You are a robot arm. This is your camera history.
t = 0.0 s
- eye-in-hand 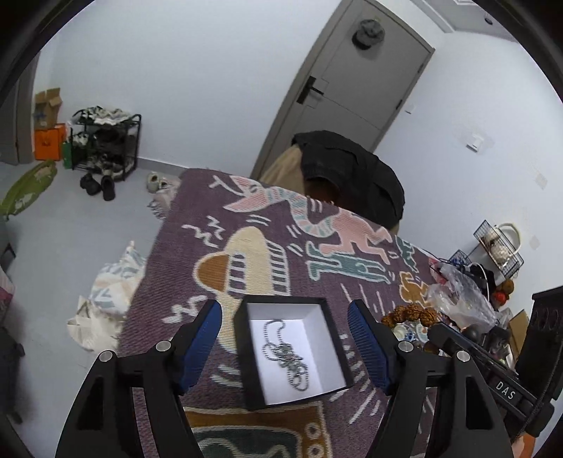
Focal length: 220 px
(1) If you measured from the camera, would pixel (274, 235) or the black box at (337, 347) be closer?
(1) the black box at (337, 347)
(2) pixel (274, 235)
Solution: 1
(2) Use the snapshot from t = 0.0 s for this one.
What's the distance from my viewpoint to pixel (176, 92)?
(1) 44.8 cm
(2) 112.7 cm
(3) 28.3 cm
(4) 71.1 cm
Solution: 2
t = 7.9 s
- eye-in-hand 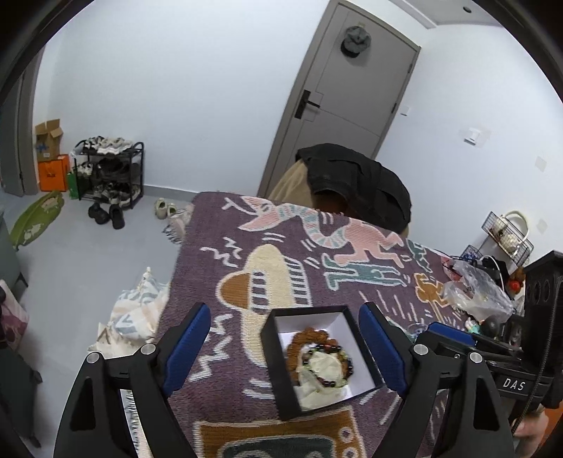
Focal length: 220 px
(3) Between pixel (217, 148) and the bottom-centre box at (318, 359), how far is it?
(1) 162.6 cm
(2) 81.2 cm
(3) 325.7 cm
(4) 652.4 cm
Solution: 1
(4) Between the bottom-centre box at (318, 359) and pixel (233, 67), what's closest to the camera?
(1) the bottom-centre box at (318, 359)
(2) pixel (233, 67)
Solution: 1
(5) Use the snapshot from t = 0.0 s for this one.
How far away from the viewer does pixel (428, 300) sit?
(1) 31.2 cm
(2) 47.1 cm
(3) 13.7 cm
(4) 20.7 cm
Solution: 2
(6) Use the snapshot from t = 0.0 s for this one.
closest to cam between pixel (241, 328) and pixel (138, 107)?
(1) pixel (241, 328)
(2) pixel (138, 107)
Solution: 1
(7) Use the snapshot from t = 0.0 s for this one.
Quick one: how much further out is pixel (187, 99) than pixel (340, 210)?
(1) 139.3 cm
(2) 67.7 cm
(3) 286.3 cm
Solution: 2
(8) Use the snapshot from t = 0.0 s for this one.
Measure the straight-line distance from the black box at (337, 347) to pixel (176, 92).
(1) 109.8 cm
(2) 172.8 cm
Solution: 2
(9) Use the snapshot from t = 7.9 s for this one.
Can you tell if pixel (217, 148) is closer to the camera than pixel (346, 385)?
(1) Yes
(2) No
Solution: 2
